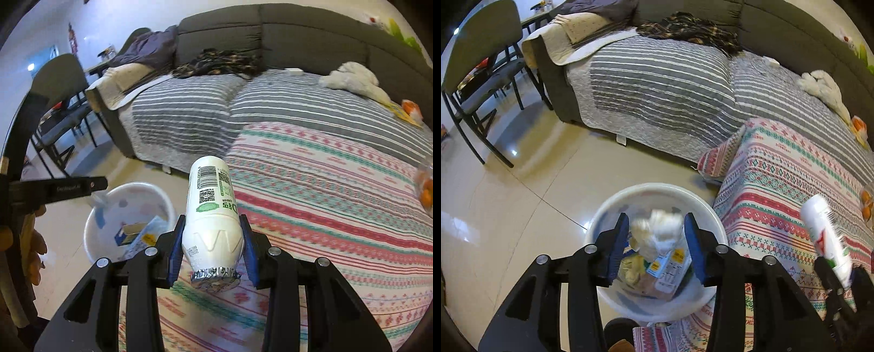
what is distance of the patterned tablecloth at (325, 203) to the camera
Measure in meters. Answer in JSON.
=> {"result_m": 0.202}
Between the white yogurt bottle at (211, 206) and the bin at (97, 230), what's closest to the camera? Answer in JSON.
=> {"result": "white yogurt bottle"}
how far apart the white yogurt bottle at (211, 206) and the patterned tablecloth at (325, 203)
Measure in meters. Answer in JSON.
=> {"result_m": 0.194}
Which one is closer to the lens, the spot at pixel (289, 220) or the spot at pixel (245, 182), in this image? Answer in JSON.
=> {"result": "spot at pixel (289, 220)"}
